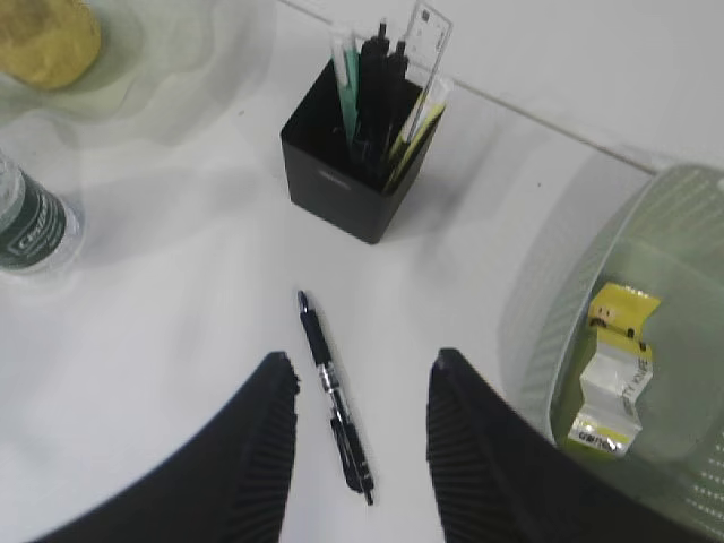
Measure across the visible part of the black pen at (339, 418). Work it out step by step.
True size ≈ 14.0 cm
Edge pixels: (298, 292), (365, 499)
Apparent size = √((365 − 298)² + (499 − 292)²) = 218 px
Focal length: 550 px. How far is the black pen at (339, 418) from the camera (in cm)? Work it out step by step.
Depth = focal length × true size ÷ apparent size = 550 × 14.0 ÷ 218 = 35.3 cm
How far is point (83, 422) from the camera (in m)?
0.361
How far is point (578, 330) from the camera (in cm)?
39.0
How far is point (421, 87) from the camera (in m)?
0.327
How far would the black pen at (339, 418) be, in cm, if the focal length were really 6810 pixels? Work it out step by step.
Depth = focal length × true size ÷ apparent size = 6810 × 14.0 ÷ 218 = 437.3 cm
